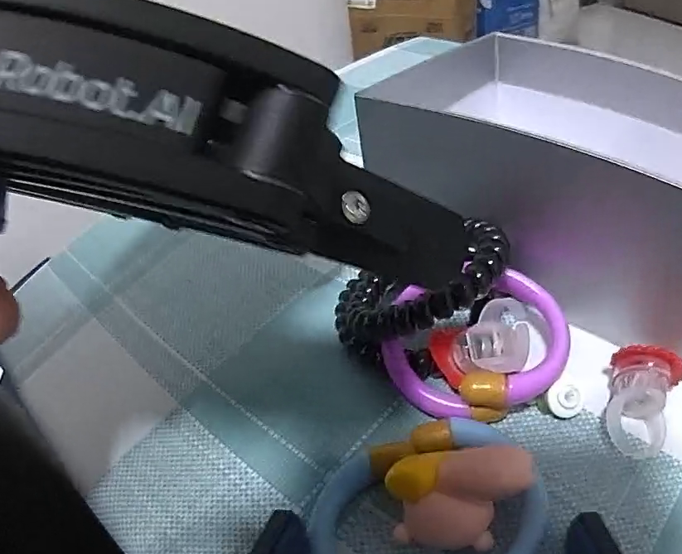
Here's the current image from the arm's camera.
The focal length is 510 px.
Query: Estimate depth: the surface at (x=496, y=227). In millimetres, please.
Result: Around 151 millimetres.
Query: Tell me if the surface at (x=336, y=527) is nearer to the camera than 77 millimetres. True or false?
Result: False.
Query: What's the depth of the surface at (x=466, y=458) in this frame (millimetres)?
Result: Around 104 millimetres.
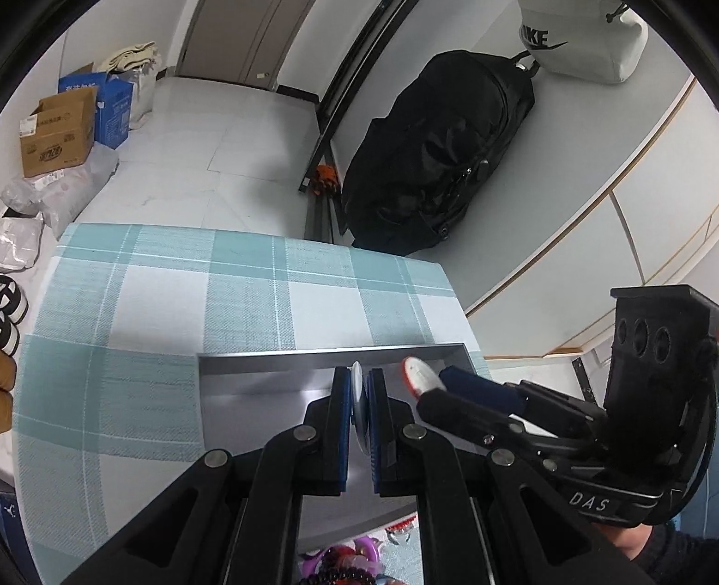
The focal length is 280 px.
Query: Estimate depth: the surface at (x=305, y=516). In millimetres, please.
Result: Around 133 millimetres.
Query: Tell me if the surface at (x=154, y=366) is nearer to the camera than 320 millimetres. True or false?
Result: True.
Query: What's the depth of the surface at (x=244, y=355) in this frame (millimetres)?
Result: Around 125 millimetres.
